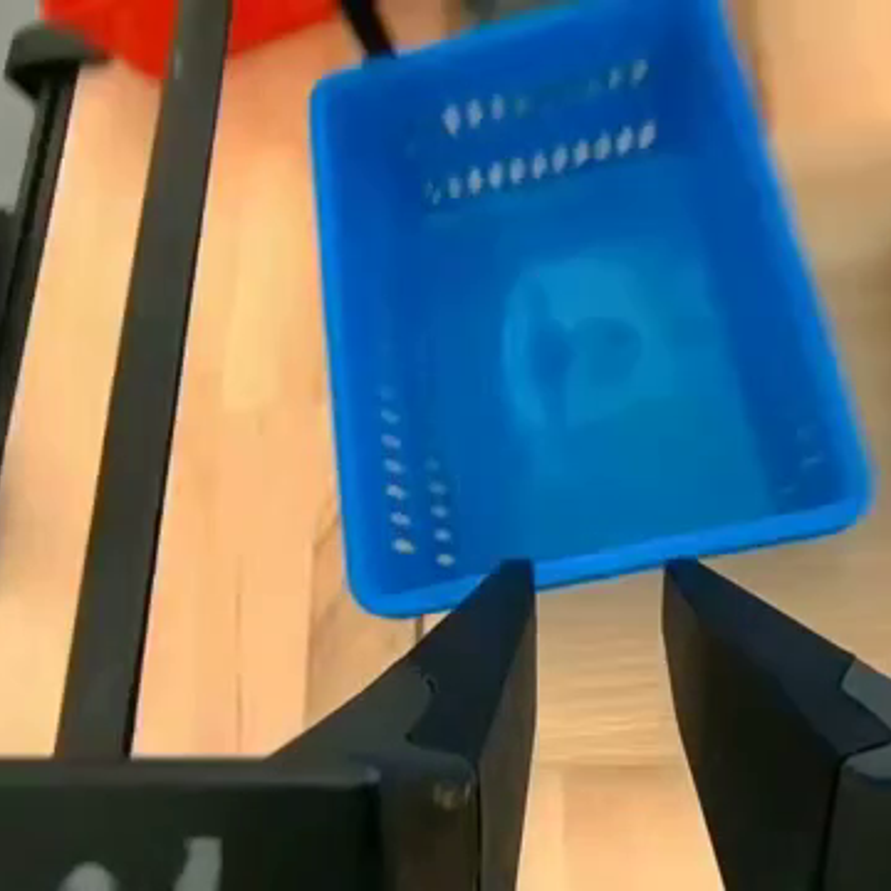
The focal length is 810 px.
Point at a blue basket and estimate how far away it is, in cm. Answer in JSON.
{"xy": [592, 399], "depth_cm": 24.7}
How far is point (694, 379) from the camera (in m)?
0.242
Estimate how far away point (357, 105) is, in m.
0.231
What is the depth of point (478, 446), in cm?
24.9
